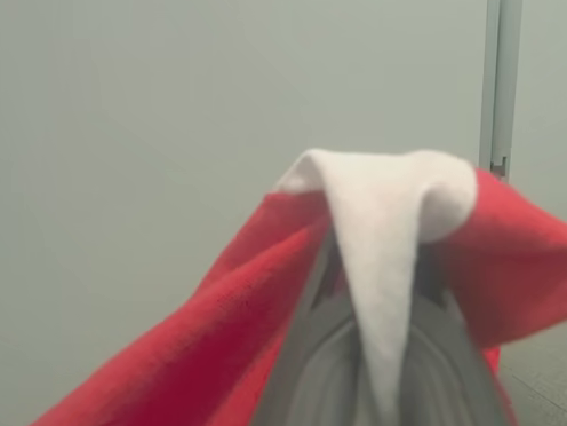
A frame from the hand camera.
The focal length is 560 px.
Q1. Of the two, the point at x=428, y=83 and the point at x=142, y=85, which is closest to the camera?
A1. The point at x=142, y=85.

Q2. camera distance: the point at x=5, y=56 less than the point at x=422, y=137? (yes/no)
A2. Yes.

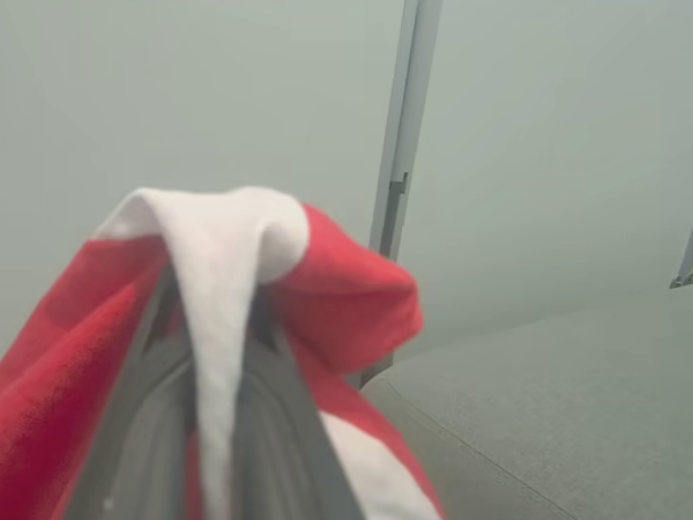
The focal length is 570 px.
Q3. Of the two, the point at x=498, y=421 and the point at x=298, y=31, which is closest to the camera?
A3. The point at x=498, y=421.

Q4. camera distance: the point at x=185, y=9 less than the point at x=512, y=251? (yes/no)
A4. Yes.

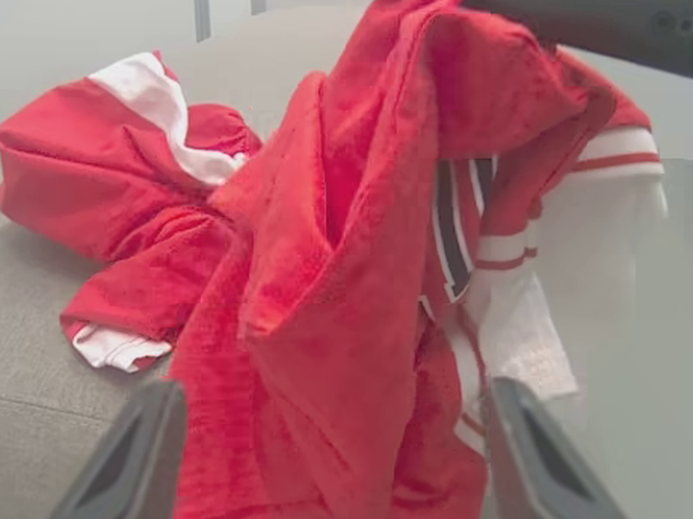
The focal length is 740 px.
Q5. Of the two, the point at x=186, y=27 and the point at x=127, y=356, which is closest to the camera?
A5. The point at x=127, y=356.

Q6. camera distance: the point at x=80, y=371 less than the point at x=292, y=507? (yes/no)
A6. No.

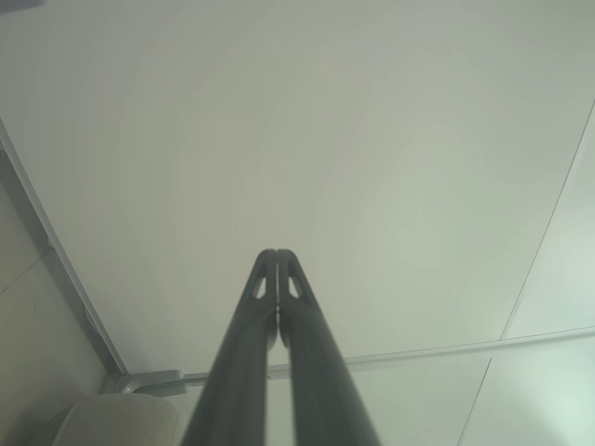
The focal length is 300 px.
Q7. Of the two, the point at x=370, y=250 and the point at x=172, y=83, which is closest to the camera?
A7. The point at x=172, y=83.

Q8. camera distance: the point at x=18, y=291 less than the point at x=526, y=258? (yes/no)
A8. Yes.

